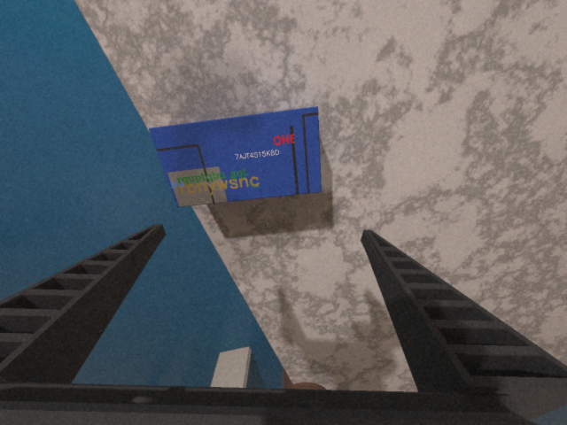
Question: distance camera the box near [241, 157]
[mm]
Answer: Around 166 millimeters.

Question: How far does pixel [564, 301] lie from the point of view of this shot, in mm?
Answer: Approximately 296 millimeters.

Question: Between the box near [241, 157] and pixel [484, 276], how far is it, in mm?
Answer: It's about 348 millimeters.

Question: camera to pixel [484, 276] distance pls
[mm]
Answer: About 279 millimeters from the camera.

